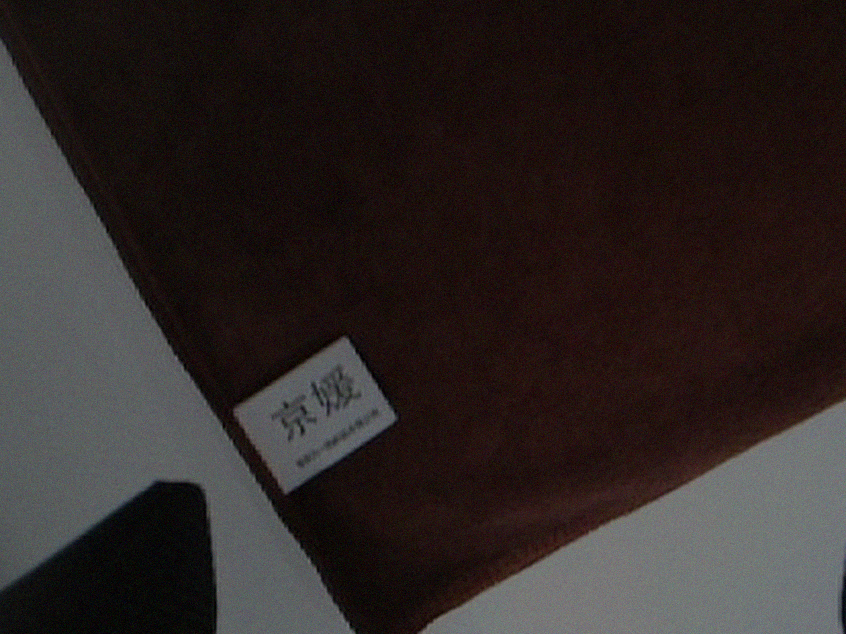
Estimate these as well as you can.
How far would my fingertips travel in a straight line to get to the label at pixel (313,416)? 160 mm.
